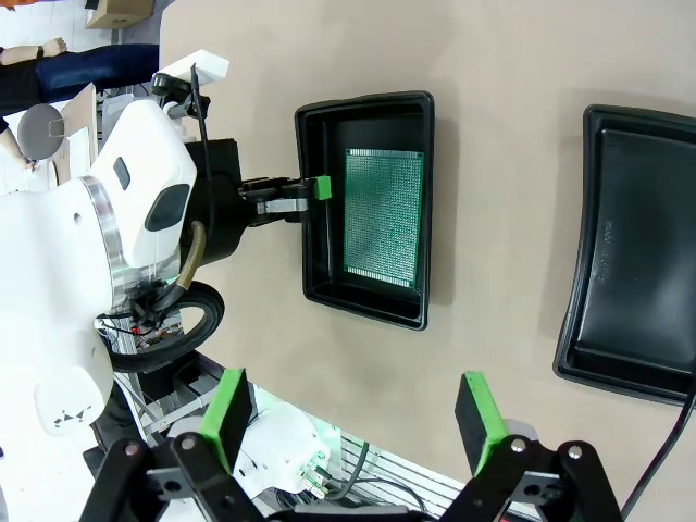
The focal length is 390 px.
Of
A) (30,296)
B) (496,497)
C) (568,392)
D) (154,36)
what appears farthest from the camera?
(154,36)

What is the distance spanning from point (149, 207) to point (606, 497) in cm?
21.3

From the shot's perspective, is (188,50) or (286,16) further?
(188,50)

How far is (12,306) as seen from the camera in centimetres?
14.6

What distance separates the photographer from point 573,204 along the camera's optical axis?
244 mm

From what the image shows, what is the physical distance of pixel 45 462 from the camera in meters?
2.044

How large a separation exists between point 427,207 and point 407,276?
0.080 metres

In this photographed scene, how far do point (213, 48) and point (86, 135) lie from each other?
44.52 inches

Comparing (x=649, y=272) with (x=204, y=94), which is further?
(x=204, y=94)

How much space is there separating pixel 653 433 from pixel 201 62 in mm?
434

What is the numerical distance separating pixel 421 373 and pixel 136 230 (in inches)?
11.26

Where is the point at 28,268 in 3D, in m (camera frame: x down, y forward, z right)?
(-0.002, 0.151, -0.161)

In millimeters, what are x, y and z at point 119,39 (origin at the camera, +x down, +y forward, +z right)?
(-1896, 2381, -1849)

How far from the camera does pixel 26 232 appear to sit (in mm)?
151

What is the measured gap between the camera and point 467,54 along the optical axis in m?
0.258

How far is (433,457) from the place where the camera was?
0.385m

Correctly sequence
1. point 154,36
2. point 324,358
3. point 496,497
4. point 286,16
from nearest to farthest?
point 496,497, point 286,16, point 324,358, point 154,36

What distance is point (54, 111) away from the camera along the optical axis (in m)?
1.296

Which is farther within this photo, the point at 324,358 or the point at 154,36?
the point at 154,36

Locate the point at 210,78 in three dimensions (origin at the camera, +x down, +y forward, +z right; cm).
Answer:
(-12.4, 21.8, -8.7)

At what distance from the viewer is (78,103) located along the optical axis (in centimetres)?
119.6

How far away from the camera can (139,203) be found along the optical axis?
0.178 metres

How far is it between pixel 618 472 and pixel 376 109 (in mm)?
385
